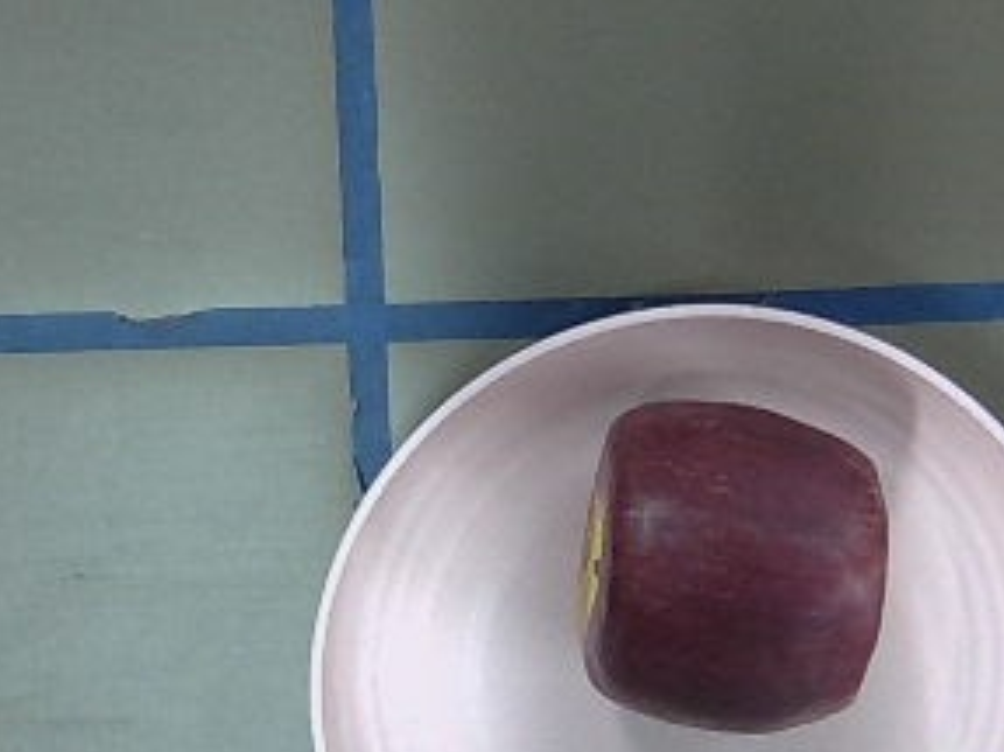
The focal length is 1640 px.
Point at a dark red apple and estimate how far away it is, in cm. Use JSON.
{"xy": [736, 522], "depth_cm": 34.9}
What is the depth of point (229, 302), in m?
0.42
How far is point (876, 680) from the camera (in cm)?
43.3
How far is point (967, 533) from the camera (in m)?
0.42
